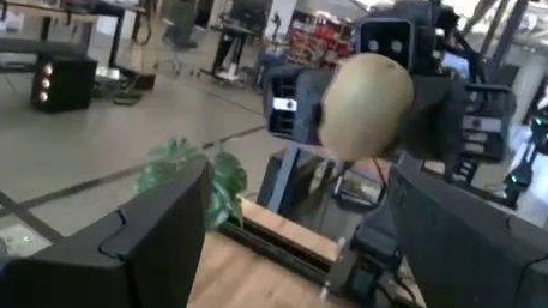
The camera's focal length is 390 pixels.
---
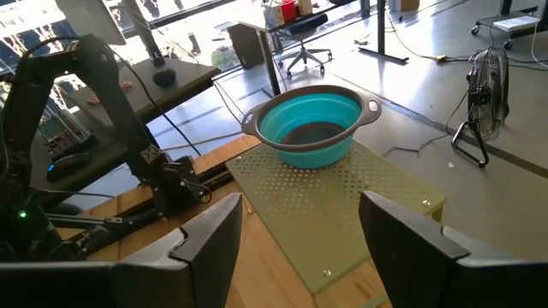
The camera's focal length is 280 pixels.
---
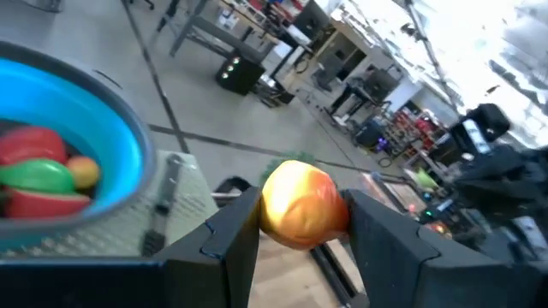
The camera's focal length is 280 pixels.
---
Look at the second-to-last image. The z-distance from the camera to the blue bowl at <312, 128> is 569 mm.
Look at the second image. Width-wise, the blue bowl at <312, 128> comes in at 203 mm.
